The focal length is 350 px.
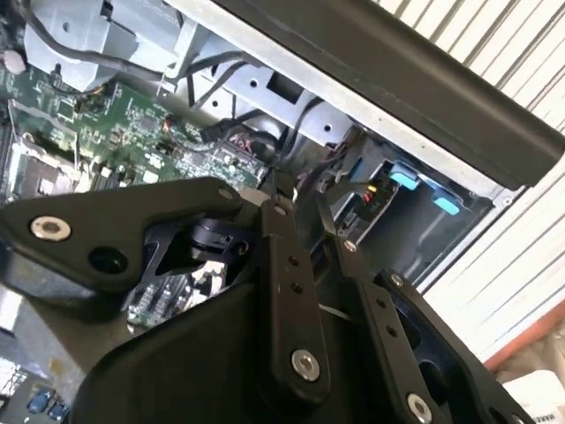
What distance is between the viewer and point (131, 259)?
0.07 metres

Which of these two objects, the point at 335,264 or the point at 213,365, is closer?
the point at 213,365

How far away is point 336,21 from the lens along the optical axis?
162 millimetres

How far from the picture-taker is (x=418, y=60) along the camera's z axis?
16.7 cm

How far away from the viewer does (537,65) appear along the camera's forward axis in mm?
315

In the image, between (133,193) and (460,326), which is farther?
(460,326)

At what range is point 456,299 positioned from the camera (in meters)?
0.44

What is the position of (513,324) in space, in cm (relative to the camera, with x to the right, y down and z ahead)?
(30.6, 14.9, 45.6)

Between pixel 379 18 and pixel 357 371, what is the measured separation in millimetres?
156

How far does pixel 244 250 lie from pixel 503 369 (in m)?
0.76

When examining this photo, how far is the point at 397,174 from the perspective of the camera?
7.95 inches

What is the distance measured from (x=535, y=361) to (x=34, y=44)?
2.836 ft

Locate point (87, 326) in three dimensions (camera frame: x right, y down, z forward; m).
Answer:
(-0.036, 0.021, 0.065)

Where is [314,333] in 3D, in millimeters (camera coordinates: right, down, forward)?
(7, 25, 72)

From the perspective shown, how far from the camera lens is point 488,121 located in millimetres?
176

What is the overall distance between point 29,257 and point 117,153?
324mm

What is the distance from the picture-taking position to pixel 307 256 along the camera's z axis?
9.6 cm

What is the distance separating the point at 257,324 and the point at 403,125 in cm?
14.3

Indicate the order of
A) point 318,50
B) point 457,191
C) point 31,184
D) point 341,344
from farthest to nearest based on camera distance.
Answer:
point 31,184 > point 457,191 > point 318,50 > point 341,344

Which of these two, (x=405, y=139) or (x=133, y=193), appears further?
(x=405, y=139)

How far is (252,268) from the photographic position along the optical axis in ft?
0.31

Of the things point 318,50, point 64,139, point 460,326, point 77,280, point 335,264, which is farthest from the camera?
point 460,326

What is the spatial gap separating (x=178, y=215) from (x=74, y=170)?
1.064ft
